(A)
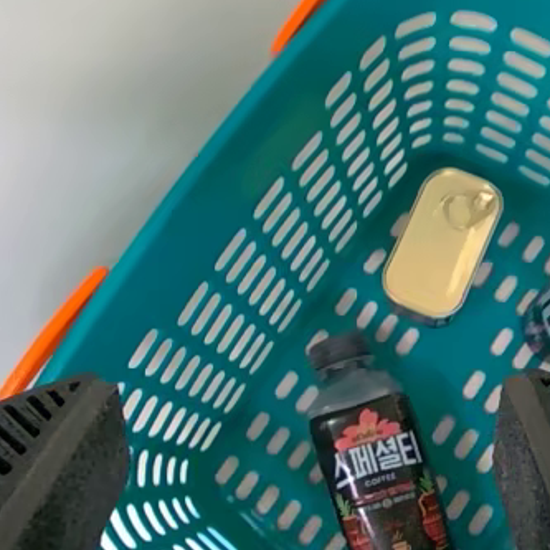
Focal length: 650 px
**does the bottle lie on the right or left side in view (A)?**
Right

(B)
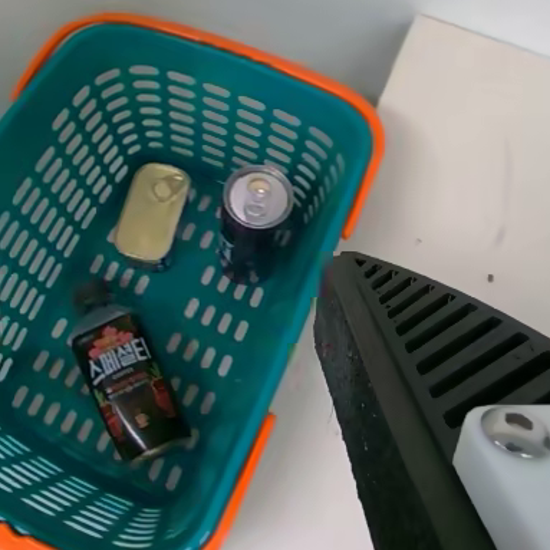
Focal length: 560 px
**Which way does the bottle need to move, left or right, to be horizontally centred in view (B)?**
Right

